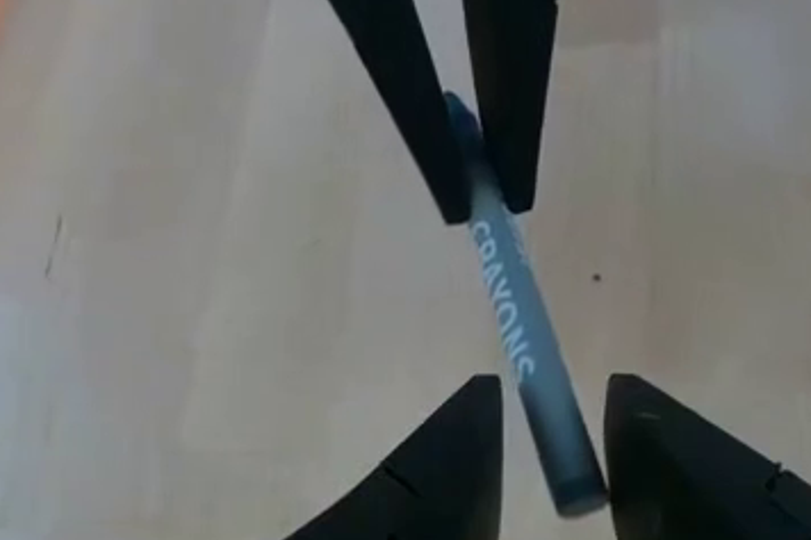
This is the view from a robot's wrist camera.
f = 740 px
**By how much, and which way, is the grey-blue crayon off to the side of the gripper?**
left by 0.4 cm

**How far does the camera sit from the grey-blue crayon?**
10.7 cm

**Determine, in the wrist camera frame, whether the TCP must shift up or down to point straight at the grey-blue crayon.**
up

